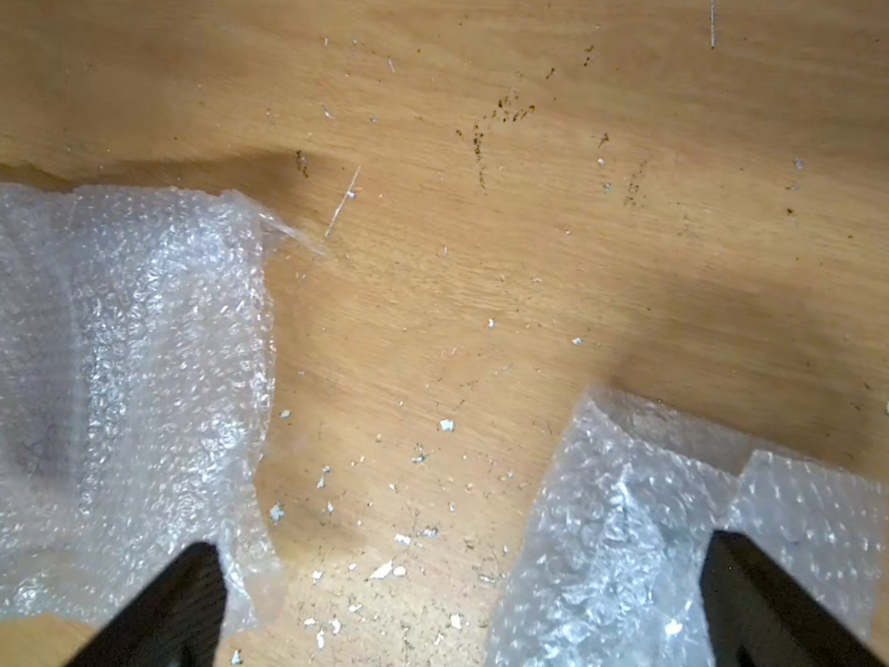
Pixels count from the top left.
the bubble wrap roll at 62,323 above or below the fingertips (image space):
above
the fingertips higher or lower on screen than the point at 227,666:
higher
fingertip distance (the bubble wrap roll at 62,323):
14.8 in
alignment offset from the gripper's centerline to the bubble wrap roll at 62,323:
10.2 in left / 4.6 in down
